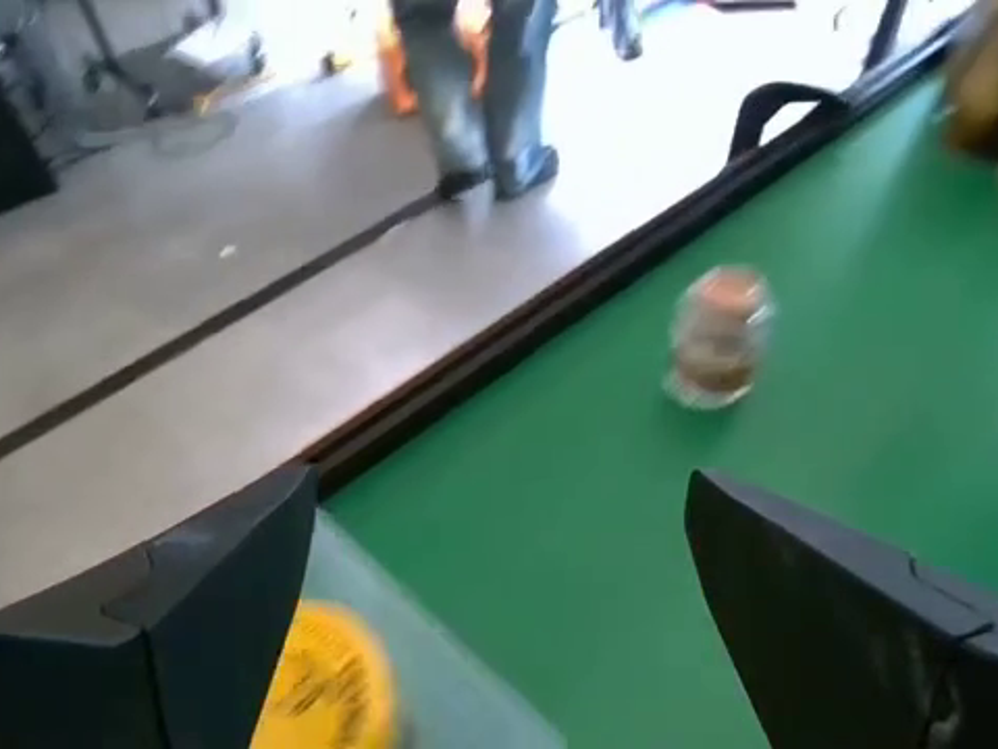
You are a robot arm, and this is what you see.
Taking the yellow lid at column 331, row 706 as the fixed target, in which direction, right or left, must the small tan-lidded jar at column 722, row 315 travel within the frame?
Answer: left
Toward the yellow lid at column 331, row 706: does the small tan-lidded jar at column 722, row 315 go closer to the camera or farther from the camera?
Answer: closer
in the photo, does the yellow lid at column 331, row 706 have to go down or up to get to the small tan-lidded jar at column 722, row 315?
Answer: up
